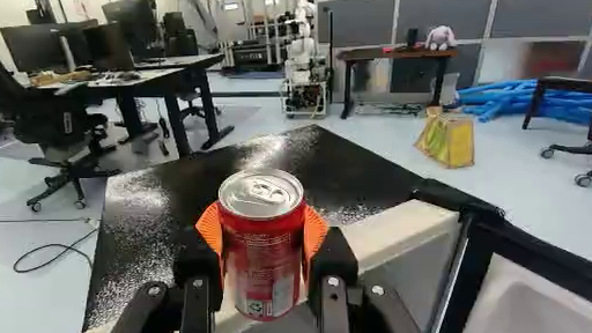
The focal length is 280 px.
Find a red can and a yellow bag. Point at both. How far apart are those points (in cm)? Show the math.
Red can: pixel (261, 200), depth ≈ 16.6 cm
Yellow bag: pixel (446, 137), depth ≈ 192.2 cm
Gap in the image plane ≈ 130.2 cm
Depth gap = 192.2 - 16.6 = 175.6 cm
Straight-line distance = √(gap in the image plane² + depth gap²) = √(130.2² + 175.6²) = 218.6 cm
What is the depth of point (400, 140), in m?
2.42
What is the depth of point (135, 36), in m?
2.26
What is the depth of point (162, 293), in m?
0.12
